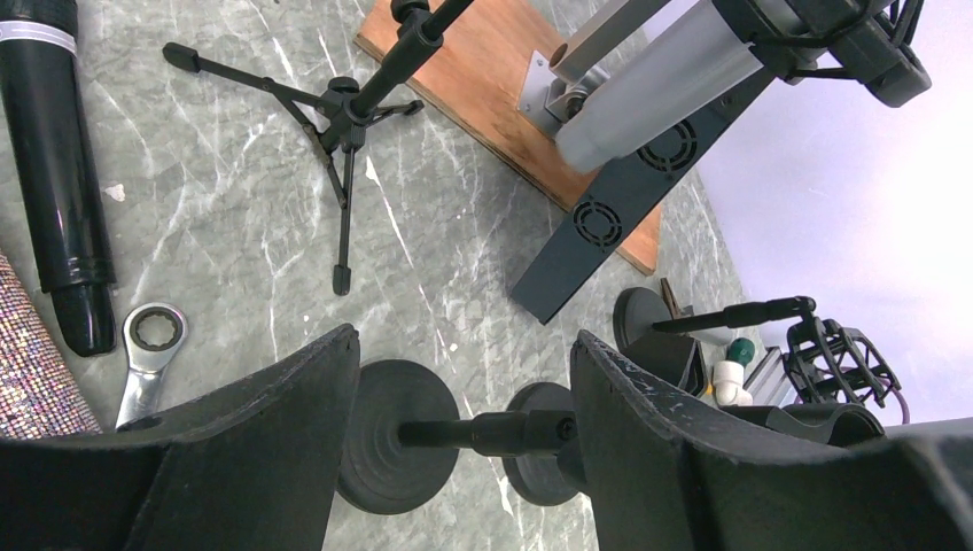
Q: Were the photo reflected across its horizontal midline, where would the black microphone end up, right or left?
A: Left
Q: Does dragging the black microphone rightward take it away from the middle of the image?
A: No
